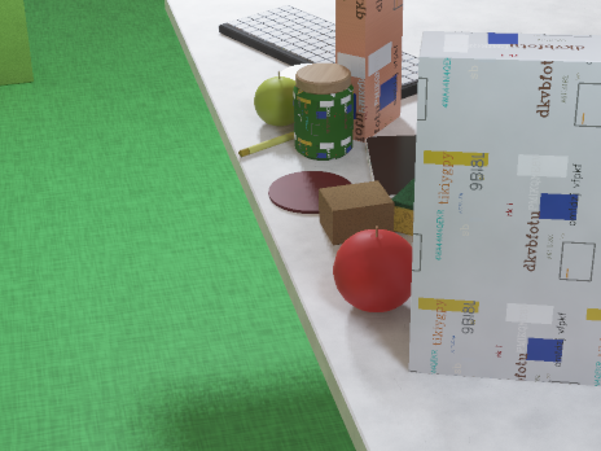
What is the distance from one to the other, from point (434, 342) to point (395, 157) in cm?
41.3

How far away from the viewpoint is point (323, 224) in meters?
1.329

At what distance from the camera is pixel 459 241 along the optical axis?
1.035 meters

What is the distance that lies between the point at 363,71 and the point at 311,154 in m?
0.114

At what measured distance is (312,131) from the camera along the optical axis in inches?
57.12

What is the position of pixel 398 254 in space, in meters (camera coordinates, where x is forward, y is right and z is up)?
(1.154, 0.089, -0.027)

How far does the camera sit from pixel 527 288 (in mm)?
1048

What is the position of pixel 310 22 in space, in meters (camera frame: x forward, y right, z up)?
(1.830, 0.014, 0.296)

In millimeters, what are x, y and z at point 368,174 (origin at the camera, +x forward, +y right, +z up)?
(1441, 78, 59)

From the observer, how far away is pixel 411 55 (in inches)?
67.69

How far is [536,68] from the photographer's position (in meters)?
0.953

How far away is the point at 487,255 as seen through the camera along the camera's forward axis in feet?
3.405

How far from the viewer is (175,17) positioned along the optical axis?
191.6cm

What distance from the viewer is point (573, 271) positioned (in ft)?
3.393
